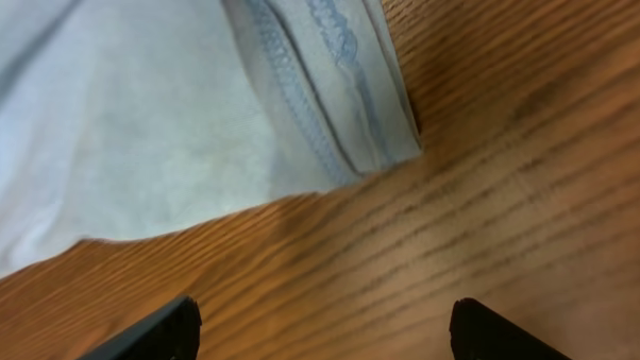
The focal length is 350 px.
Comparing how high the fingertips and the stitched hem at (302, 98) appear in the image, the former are lower.
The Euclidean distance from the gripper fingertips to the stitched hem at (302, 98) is 2.9 inches.
